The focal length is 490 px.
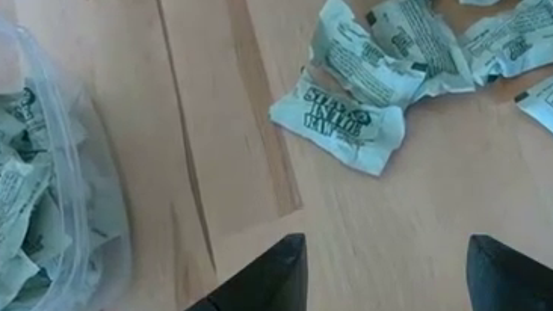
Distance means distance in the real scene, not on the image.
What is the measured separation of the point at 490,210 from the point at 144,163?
15.3cm

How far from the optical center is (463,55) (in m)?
0.192

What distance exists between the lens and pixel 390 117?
19.0cm

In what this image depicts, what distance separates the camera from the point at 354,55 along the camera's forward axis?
7.98 inches

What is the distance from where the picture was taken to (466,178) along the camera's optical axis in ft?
0.590

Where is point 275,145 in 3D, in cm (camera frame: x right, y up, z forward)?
(0.0, 0.4, 21.4)

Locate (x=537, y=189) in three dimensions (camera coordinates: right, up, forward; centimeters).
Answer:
(9.6, -1.2, 16.9)

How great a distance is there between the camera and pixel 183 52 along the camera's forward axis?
247mm

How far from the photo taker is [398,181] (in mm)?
189

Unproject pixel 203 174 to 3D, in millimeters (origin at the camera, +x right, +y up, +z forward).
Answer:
(-31, -9, 222)

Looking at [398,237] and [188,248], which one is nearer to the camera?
[398,237]

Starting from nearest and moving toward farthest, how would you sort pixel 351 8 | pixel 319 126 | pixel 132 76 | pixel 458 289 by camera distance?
pixel 458 289 < pixel 319 126 < pixel 351 8 < pixel 132 76

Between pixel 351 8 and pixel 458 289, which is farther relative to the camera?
pixel 351 8

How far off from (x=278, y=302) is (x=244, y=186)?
0.452 ft

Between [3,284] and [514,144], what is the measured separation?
0.622 ft

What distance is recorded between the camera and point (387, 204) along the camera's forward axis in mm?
188

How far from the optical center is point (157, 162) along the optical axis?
233 millimetres

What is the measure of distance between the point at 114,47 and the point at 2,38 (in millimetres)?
76

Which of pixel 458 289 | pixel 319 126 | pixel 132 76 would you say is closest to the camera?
pixel 458 289

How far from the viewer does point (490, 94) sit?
0.186m

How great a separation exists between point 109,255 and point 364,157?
0.114 metres

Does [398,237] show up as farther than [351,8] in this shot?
No

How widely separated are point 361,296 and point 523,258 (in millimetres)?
103
